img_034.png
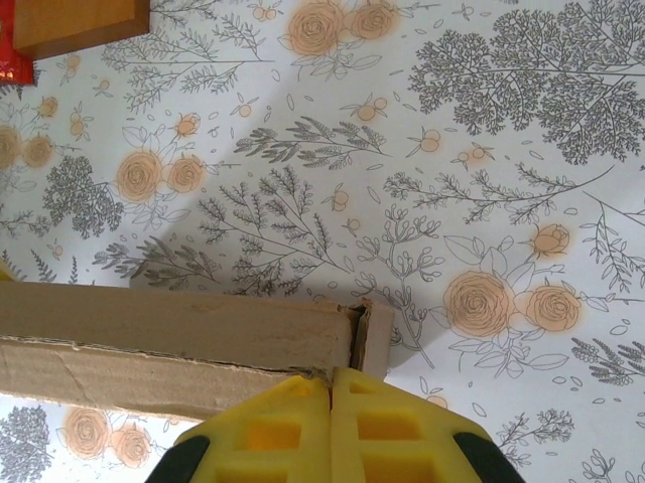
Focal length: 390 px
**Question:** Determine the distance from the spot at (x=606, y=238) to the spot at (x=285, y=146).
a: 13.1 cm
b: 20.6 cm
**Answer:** b

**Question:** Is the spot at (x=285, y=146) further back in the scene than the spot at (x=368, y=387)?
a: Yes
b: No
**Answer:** a

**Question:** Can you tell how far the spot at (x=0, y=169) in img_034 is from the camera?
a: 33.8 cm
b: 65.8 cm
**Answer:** a

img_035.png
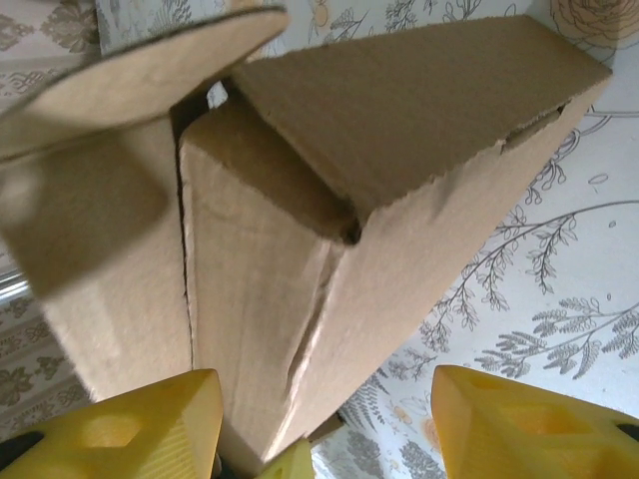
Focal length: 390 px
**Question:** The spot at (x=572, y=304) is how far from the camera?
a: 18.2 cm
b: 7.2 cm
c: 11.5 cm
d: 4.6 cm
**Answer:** a

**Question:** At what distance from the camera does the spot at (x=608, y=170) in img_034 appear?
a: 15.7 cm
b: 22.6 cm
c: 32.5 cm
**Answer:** b

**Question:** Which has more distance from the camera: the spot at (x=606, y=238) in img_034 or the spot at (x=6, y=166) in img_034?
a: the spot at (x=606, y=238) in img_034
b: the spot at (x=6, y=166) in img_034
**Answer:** b

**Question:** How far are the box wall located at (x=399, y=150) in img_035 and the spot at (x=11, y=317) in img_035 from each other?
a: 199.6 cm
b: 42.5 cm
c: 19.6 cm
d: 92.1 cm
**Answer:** d

